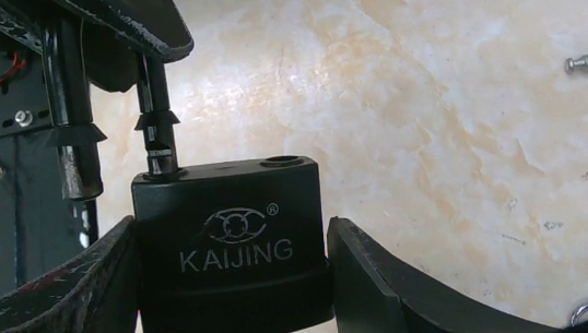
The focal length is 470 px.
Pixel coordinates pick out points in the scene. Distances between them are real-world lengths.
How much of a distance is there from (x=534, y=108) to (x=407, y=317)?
0.283 metres

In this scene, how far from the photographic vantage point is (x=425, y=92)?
332 millimetres

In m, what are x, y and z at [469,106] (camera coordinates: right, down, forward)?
(0.116, -0.040, 0.324)

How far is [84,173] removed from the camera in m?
0.102

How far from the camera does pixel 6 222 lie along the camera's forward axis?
14.30 inches

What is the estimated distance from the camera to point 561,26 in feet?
1.065

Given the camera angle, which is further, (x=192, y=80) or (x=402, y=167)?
(x=192, y=80)

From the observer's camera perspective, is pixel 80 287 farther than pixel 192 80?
No

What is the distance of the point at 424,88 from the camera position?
33.2 cm

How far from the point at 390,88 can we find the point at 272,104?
0.085 meters

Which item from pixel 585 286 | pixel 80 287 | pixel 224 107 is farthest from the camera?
pixel 224 107

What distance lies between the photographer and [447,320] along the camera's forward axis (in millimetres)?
73

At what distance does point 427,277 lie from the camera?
9.8cm

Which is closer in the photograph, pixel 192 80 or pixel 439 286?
pixel 439 286

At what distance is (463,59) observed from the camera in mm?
331

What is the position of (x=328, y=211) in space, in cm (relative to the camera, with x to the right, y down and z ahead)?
(2.3, 3.1, 32.7)

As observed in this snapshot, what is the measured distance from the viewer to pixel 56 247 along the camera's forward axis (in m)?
0.356

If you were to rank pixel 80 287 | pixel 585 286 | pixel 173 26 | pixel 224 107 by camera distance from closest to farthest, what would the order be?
pixel 80 287, pixel 173 26, pixel 585 286, pixel 224 107

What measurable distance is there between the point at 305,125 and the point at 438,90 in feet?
0.309

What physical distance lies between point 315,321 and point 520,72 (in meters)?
0.263

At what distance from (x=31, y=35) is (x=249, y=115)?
0.838 feet

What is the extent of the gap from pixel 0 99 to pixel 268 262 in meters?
0.365

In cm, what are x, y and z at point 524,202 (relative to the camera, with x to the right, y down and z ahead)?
(14.3, 2.3, 30.7)
